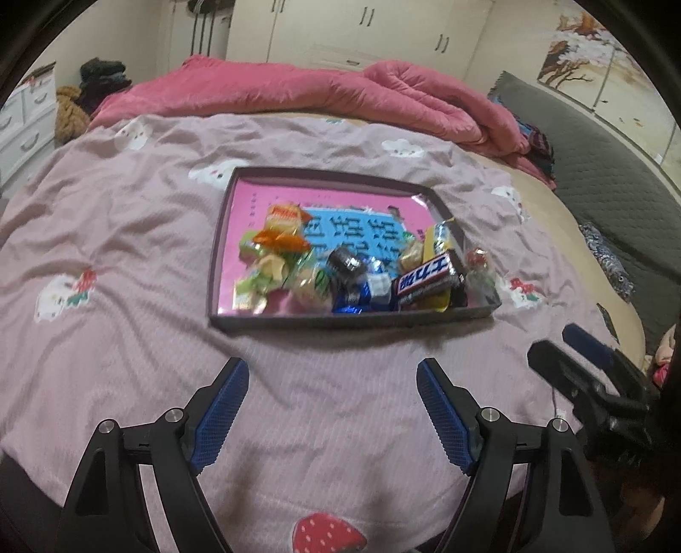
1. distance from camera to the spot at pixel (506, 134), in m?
The spot at pixel (506, 134) sits about 0.802 metres away.
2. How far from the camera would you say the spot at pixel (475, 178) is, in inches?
Approximately 19.8 inches.
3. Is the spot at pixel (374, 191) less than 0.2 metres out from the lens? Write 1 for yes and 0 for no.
0
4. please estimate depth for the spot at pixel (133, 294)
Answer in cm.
It's 18.6 centimetres away.
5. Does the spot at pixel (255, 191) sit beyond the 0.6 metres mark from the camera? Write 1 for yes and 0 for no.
0
